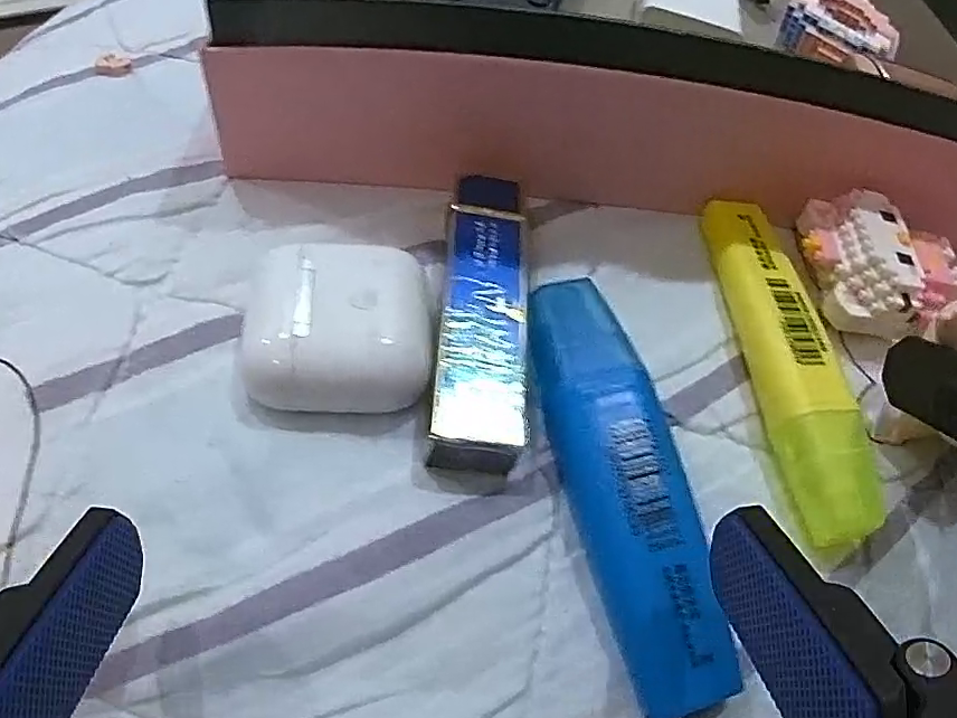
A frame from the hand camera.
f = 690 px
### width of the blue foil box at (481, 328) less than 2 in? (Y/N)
Y

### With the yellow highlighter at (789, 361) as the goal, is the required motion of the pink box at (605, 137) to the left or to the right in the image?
right

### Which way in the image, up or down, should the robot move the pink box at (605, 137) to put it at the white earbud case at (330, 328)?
down

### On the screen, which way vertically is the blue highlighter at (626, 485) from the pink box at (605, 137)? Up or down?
down

